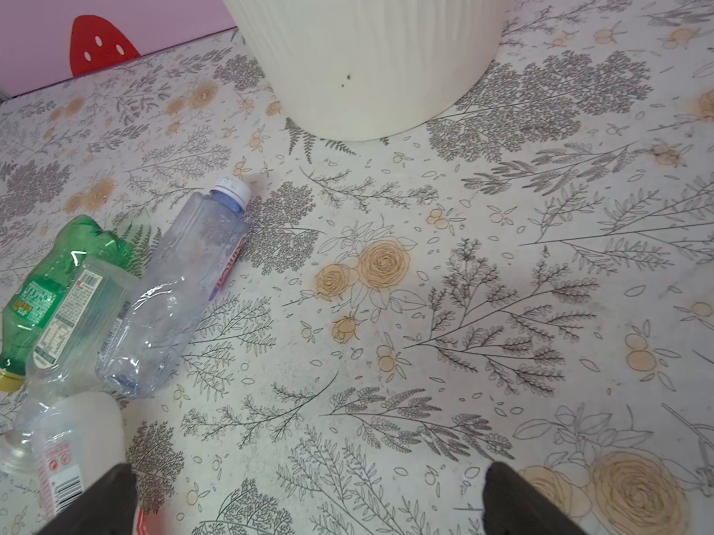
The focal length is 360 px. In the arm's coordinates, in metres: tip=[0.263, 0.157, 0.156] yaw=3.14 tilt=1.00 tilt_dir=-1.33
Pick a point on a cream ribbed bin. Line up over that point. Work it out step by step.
Cream ribbed bin: pixel (370, 47)
Going straight down, the gripper lands at: (389, 486)
Error right in the image: about 0.030 m (as if seen from straight overhead; perspective puts the point's pixel left of the landing spot)
Error up in the image: about 0.246 m
Image right, in the arm's axes = (cos(yaw), sin(yaw)) = (cos(3.14), sin(3.14)) = (-1.000, 0.002)
Image up, in the arm's axes = (-sin(yaw), cos(yaw)) = (-0.002, -1.000)
Move = error right * image right + error up * image up = 0.030 * (-1.000, 0.002) + 0.246 * (-0.002, -1.000) = (-0.030, -0.246) m
New position = tip + move = (0.263, 0.157) + (-0.030, -0.246) = (0.233, -0.089) m
Distance to move = sqrt((-0.030)^2 + (-0.246)^2) = 0.248 m
Lined up before the move (within 0.02 m)? 0.248 >= 0.02, so no
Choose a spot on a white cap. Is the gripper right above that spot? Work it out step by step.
White cap: pixel (228, 185)
Going straight down, the gripper lands at: (389, 486)
Error right in the image: about -0.104 m
Error up in the image: about 0.212 m
Image right, in the arm's axes = (cos(yaw), sin(yaw)) = (cos(3.14), sin(3.14)) = (-1.000, 0.002)
Image up, in the arm's axes = (-sin(yaw), cos(yaw)) = (-0.002, -1.000)
Move = error right * image right + error up * image up = -0.104 * (-1.000, 0.002) + 0.212 * (-0.002, -1.000) = (0.104, -0.212) m
New position = tip + move = (0.263, 0.157) + (0.104, -0.212) = (0.367, -0.055) m
Distance to move = sqrt(0.104^2 + (-0.212)^2) = 0.236 m
Lined up (within 0.02 m)? 0.236 >= 0.02, so no
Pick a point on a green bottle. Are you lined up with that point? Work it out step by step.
Green bottle: pixel (83, 240)
Going straight down, the gripper lands at: (389, 486)
Error right in the image: about -0.247 m
Error up in the image: about 0.187 m
Image right, in the arm's axes = (cos(yaw), sin(yaw)) = (cos(3.14), sin(3.14)) = (-1.000, 0.002)
Image up, in the arm's axes = (-sin(yaw), cos(yaw)) = (-0.002, -1.000)
Move = error right * image right + error up * image up = -0.247 * (-1.000, 0.002) + 0.187 * (-0.002, -1.000) = (0.247, -0.187) m
New position = tip + move = (0.263, 0.157) + (0.247, -0.187) = (0.510, -0.030) m
Distance to move = sqrt(0.247^2 + (-0.187)^2) = 0.310 m
Lined up (within 0.02 m)? 0.310 >= 0.02, so no
